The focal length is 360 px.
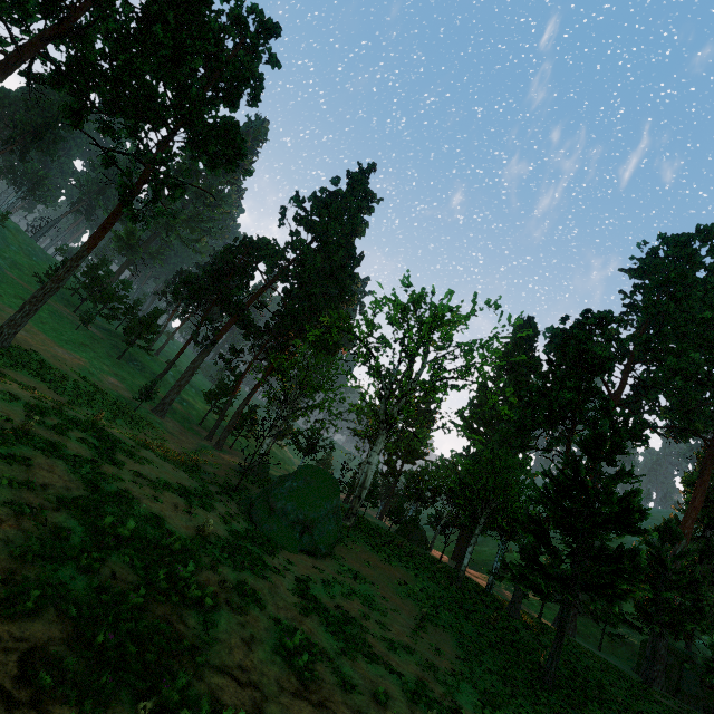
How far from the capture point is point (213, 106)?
99.3 feet

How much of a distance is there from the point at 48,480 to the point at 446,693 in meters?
16.3

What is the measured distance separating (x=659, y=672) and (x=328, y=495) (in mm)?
31993

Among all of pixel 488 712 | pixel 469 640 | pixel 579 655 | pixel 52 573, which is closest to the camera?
pixel 52 573

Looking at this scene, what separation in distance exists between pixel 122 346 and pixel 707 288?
78.8m

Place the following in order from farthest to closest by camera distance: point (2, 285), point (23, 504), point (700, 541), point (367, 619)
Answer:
point (2, 285) > point (700, 541) > point (367, 619) > point (23, 504)

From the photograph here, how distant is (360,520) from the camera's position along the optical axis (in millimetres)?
31078

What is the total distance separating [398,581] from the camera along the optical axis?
74.0ft

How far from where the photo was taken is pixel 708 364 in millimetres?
36906

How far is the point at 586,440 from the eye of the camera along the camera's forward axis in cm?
2166

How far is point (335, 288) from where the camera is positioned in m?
45.7

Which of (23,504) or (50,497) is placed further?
(50,497)

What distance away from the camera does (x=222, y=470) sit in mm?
32094

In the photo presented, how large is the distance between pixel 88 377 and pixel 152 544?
28925 mm

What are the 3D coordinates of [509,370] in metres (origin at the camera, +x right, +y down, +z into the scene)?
(24.29, 2.22, 56.94)

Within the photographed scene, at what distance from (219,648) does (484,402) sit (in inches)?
2097

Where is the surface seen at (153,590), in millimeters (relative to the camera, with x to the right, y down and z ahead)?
(-5378, 6173, 9430)

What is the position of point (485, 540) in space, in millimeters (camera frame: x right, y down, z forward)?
(24769, 35278, 68625)

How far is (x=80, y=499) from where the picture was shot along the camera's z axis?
11.2 metres

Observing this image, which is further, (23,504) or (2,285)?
(2,285)

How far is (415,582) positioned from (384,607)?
478 centimetres

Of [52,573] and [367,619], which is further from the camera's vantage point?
[367,619]

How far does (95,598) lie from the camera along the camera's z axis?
8.00 metres
